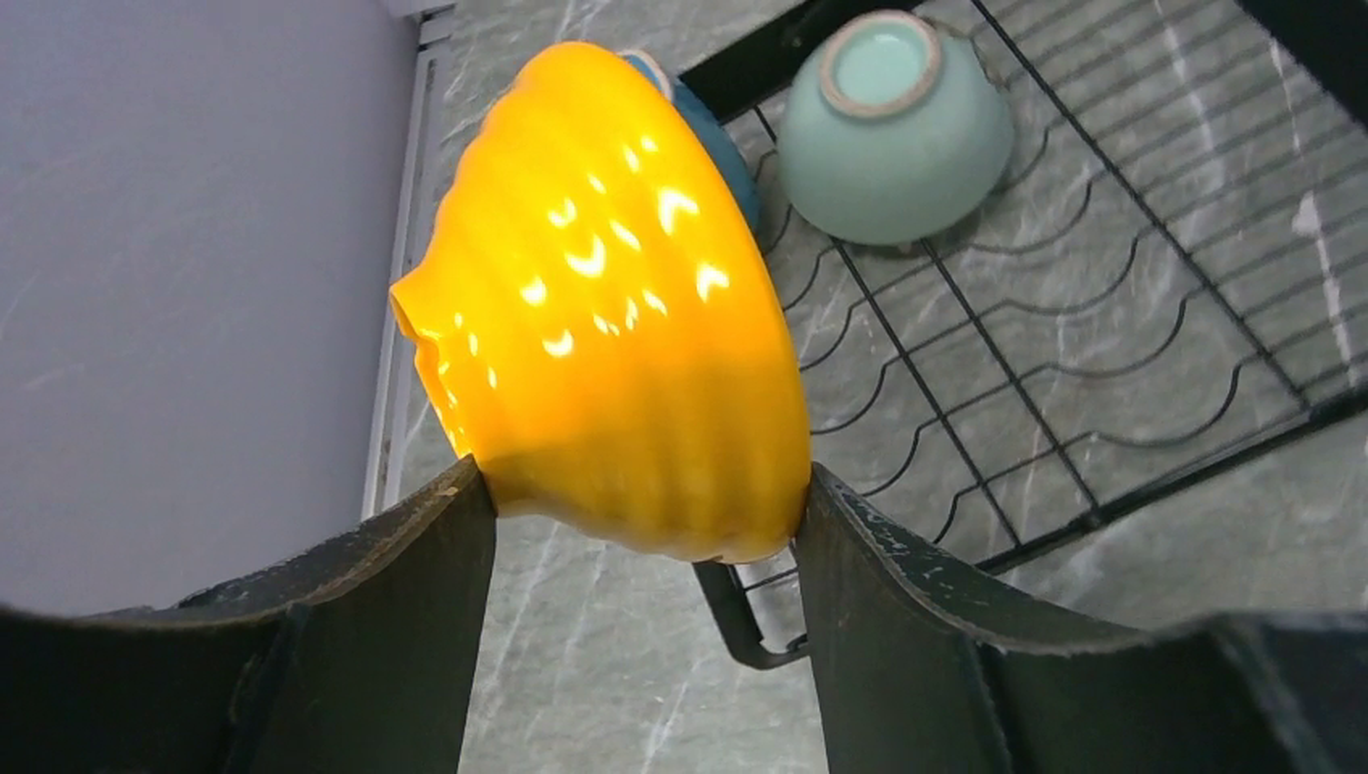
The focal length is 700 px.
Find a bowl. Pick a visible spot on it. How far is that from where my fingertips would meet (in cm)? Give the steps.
Where the fingertips would meet: pixel (653, 473), depth ≈ 14.9 cm
Bowl: pixel (586, 305), depth ≈ 11.5 cm
Forward = object depth - fingertip depth = 11.5 - 14.9 = -3.4 cm
Right of the fingertips ≈ -1.0 cm
Down from the fingertips ≈ -3.2 cm
Distance = √(forward² + right² + down²) = √((-3.4)² + (-1.0)² + (-3.2)²) = 4.8 cm
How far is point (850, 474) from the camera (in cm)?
34.4
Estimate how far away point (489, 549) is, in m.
0.13
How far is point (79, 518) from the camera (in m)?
0.34
